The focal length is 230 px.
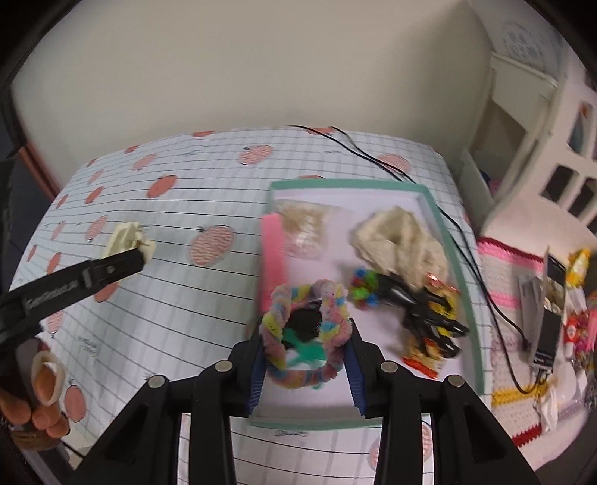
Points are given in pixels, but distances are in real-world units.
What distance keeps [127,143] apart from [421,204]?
901mm

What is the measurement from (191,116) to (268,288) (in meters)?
0.57

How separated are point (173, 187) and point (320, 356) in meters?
0.39

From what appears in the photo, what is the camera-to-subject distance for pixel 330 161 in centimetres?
37.6

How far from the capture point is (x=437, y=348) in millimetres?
182

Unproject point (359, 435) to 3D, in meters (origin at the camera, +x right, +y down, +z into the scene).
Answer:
(0.054, 0.166, 0.170)

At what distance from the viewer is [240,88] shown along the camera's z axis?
1.367 ft

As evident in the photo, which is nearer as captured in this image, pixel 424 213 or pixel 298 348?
pixel 298 348

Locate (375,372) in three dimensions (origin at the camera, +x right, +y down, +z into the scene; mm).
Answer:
(28, 42, 77)

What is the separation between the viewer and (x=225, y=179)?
364 millimetres

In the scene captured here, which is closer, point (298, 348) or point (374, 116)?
point (298, 348)

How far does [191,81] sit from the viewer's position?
1.285 ft

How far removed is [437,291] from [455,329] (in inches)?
1.91

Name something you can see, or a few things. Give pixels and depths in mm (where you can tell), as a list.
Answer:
- fluffy pastel scrunchie (306, 328): 201 mm
- teal-rimmed white tray (437, 213): 272 mm
- pink comb (272, 250): 231 mm
- black cable (377, 162)
- colourful beaded tie (364, 287)
- clear packet (302, 228)

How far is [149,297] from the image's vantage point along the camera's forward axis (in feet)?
0.83

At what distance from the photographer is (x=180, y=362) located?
21.2 centimetres

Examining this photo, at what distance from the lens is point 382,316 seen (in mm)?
230

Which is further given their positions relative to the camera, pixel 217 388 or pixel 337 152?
pixel 337 152
